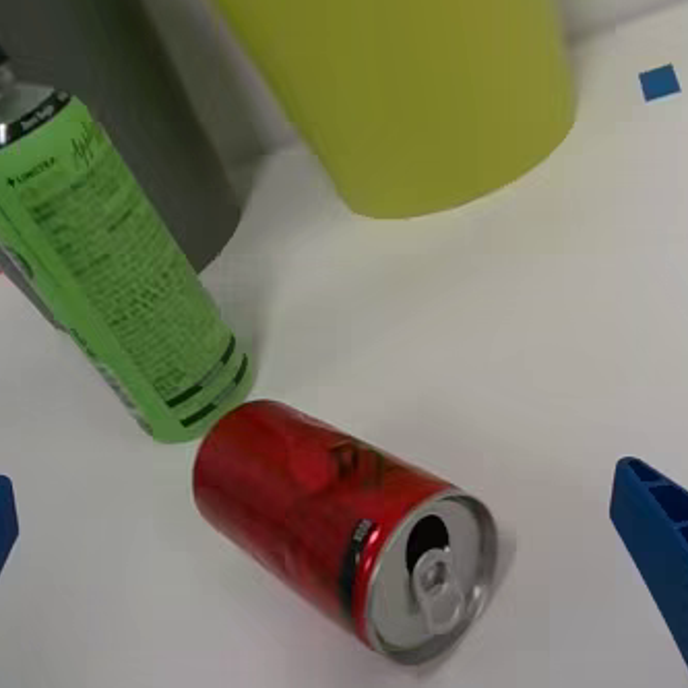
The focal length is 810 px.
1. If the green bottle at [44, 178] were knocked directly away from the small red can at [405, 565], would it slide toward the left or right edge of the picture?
left
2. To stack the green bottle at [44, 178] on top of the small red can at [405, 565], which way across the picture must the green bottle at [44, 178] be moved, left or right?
right
